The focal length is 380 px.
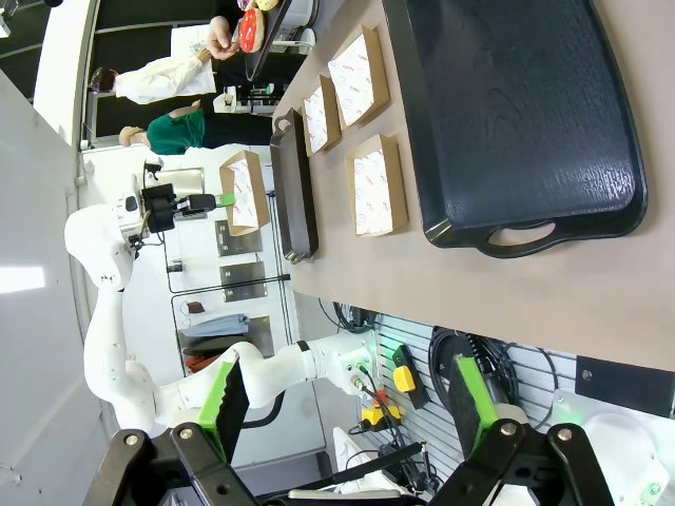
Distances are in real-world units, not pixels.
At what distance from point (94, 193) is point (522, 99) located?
4.219 meters

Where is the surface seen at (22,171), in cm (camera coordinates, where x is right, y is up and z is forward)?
(-235.6, 67.4, 209.6)

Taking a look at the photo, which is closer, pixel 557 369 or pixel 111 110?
pixel 557 369

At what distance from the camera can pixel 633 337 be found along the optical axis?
0.242 meters

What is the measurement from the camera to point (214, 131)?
265.7 cm

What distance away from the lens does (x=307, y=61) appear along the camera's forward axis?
832 millimetres

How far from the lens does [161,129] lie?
241.2 centimetres

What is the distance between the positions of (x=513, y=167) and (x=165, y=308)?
157.88 inches

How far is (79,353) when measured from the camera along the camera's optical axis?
3027mm

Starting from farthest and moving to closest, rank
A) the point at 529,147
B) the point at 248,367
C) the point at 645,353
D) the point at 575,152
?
the point at 248,367, the point at 529,147, the point at 575,152, the point at 645,353

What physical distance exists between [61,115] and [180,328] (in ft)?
8.634

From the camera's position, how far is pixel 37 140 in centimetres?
231.1

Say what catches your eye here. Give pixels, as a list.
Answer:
- donuts (252, 25)

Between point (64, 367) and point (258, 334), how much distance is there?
2.139m

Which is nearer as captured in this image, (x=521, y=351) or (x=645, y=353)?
(x=645, y=353)

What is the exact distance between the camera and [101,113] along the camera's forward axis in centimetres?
346.8

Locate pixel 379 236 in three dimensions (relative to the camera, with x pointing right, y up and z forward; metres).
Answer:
(0.069, 0.042, 0.638)

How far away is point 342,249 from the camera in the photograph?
79.3cm
